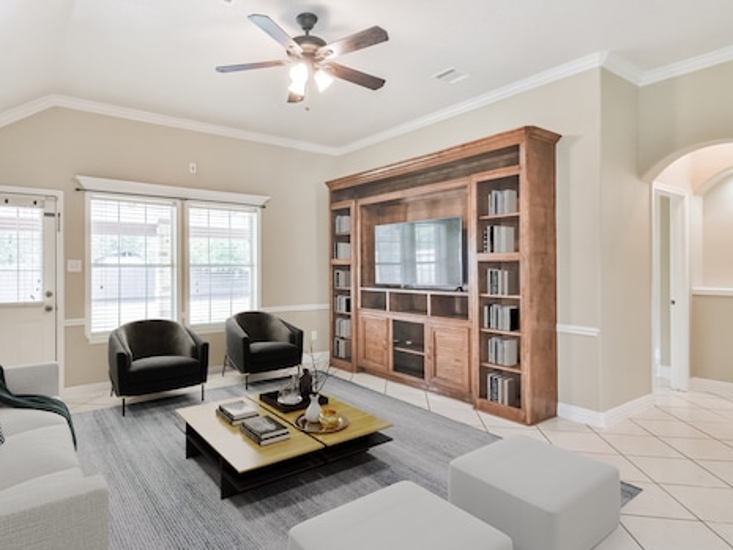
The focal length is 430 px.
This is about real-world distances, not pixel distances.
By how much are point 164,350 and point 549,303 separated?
12.6ft

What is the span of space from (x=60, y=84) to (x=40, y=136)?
596mm

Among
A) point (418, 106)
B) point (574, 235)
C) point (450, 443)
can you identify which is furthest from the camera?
point (418, 106)

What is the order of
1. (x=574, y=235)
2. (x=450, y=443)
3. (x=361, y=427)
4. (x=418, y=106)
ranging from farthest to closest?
(x=418, y=106) → (x=574, y=235) → (x=450, y=443) → (x=361, y=427)

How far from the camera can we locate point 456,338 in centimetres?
450

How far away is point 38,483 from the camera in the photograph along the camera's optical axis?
5.34 feet

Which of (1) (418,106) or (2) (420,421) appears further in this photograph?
(1) (418,106)

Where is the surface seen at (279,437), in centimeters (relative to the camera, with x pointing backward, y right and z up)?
(-258, -54, -100)

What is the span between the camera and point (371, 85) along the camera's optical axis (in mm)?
3201

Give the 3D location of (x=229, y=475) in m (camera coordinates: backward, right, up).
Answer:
(-2.43, -0.81, -1.18)

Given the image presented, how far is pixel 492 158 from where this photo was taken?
14.1ft

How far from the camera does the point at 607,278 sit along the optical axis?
3.93 meters

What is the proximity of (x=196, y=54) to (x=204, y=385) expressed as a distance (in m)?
3.24

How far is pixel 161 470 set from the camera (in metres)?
2.72

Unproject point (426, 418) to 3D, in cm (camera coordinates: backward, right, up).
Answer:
(-393, 51, -129)

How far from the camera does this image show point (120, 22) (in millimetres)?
2819

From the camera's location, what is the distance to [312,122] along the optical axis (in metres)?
5.17

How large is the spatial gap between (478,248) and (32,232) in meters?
4.42

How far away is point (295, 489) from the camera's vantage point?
260cm

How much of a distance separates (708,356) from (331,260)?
171 inches

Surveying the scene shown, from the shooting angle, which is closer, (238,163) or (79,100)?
(79,100)

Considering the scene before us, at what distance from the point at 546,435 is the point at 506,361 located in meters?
0.68

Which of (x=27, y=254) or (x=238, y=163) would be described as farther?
(x=238, y=163)
